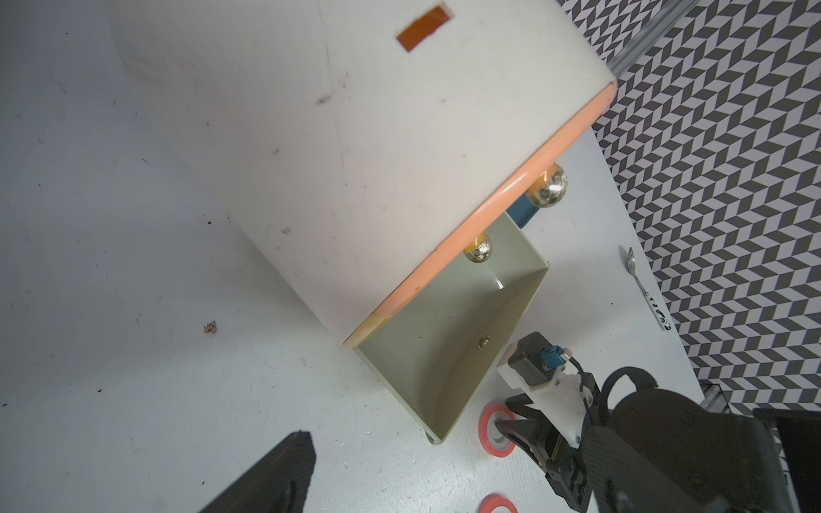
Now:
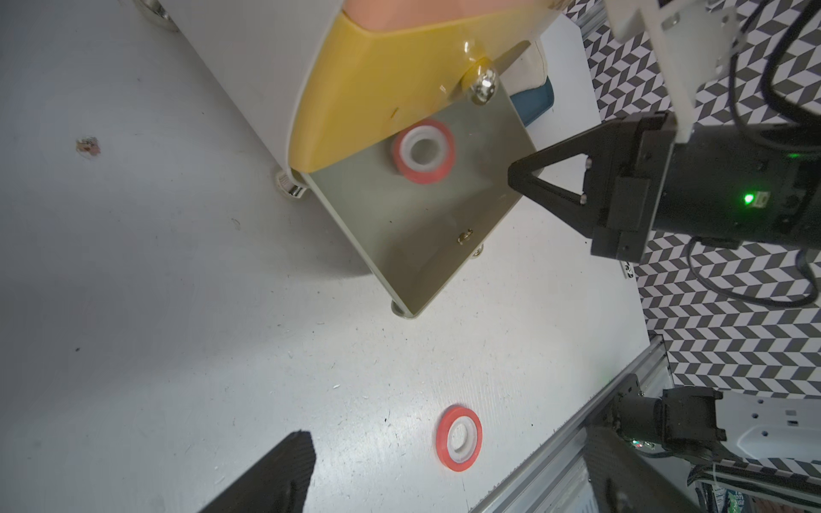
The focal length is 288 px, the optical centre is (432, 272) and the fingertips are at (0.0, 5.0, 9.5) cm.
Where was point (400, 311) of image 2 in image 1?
[431, 438]
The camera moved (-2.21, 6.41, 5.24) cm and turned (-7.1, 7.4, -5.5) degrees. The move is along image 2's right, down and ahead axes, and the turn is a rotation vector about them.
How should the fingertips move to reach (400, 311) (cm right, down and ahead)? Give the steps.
Same point in image 1: (431, 438)
Lens distortion: small, but non-square pixels can throw off triangulation
Estimated depth ≈ 17.6 cm
Right of the camera ≈ -1.9 cm
Down from the camera ≈ 2.2 cm
Offset = (right, down, depth) − fingertips = (-1.9, 2.2, 17.6) − (0.0, 5.0, 9.5) = (-1.9, -2.8, 8.1) cm
Is that point where the fingertips would close? no
